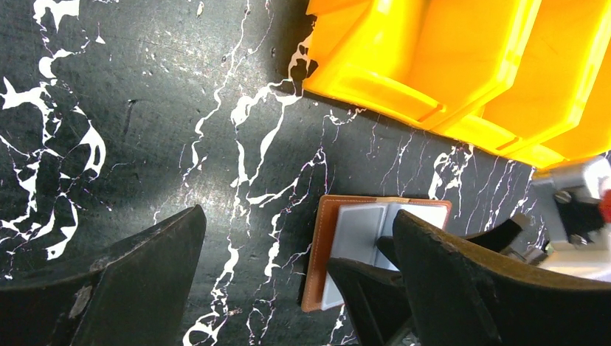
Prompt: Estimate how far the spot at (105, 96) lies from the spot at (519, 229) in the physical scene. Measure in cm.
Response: It comes to 26.3 cm.

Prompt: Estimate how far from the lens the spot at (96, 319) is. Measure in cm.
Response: I'd say 7.0 cm.

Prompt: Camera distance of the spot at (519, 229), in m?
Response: The camera is 0.208 m from the spot at (519, 229).

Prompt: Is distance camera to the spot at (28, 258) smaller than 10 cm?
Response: no

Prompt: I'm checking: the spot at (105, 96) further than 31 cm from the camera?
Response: no

